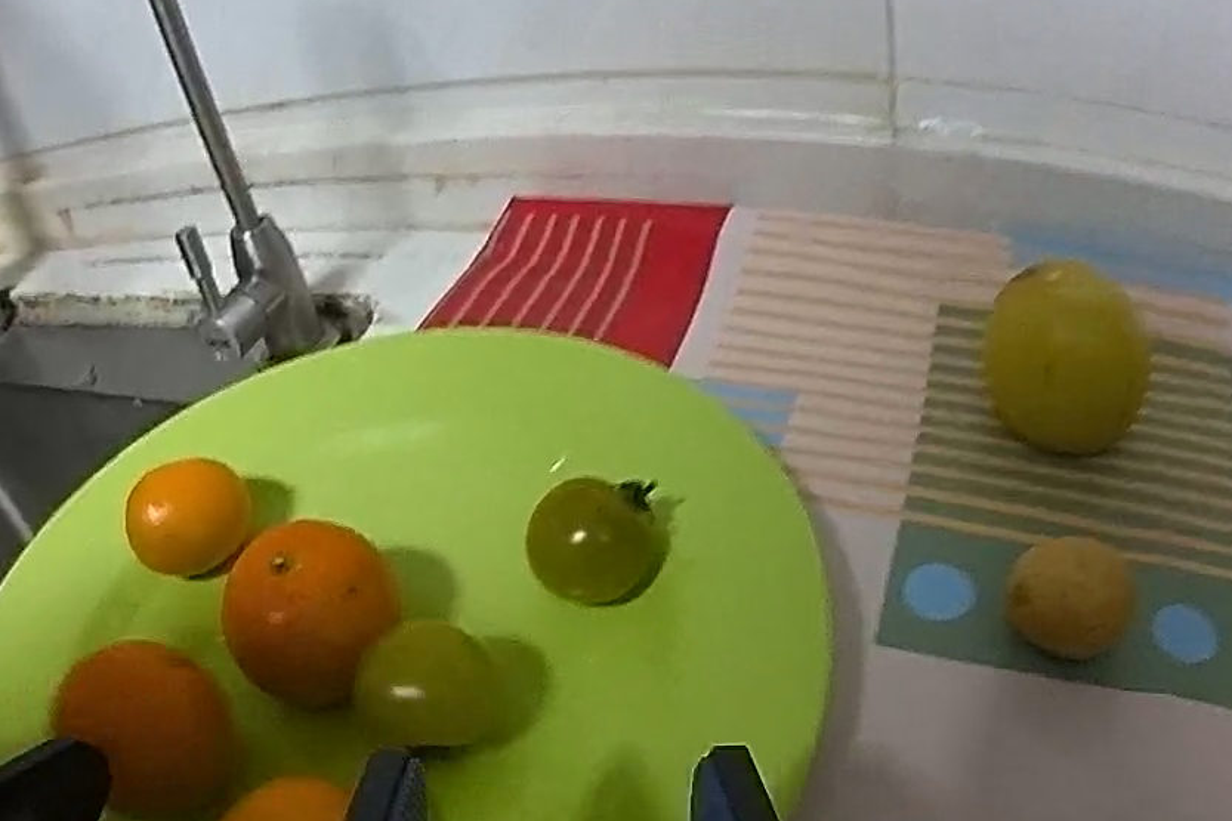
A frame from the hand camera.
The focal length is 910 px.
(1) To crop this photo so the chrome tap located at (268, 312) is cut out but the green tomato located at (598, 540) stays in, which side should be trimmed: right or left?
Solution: left
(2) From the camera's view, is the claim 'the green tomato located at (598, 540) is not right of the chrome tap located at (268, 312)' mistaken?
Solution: yes
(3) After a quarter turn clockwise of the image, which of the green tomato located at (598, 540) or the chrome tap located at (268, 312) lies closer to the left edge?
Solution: the green tomato
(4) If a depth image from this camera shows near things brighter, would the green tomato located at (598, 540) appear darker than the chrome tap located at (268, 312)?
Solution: no
